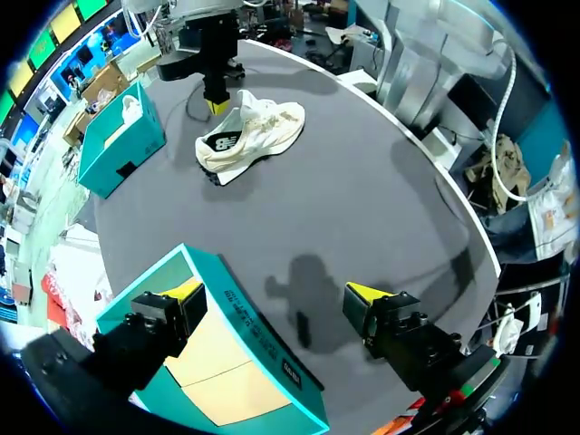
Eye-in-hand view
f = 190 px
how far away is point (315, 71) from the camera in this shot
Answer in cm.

Around 57.5 cm.

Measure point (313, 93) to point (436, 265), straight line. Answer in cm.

Around 60.8 cm.

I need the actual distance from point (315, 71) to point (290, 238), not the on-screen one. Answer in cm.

Around 64.3 cm.

